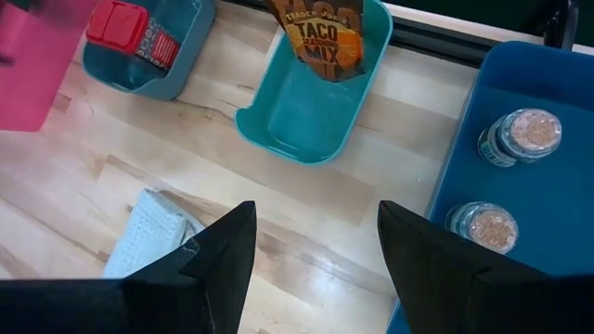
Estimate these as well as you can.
The depth of the surface at [24, 65] is 36.8 centimetres.
The blue tray at pixel [548, 75] appears at a camera distance of 23.6 centimetres.
The camera sees the surface at [114, 159] at a depth of 37.8 centimetres.
Looking at the red box at pixel [130, 27] and the taco-mix packet at pixel [319, 33], the camera sits closer to the taco-mix packet.
